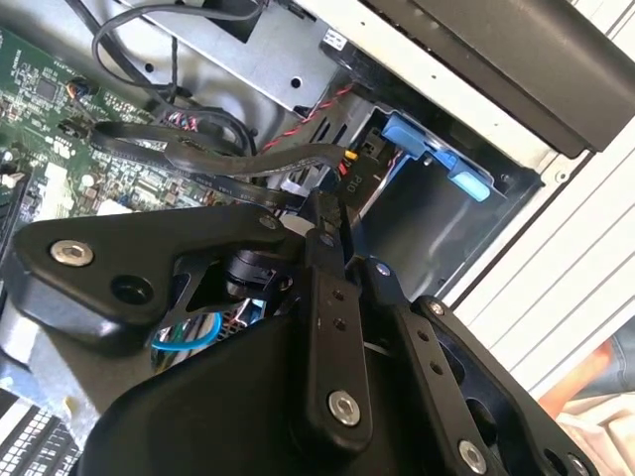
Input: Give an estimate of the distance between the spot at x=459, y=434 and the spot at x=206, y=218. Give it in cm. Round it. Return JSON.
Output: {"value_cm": 7}
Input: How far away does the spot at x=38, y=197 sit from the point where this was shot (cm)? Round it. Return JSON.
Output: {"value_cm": 29}
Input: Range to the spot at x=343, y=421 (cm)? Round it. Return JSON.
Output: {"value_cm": 6}
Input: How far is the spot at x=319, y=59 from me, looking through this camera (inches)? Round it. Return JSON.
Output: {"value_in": 7}
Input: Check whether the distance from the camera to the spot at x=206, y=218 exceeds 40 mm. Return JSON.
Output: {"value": true}
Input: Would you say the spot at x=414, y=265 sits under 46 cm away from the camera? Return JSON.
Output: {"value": true}
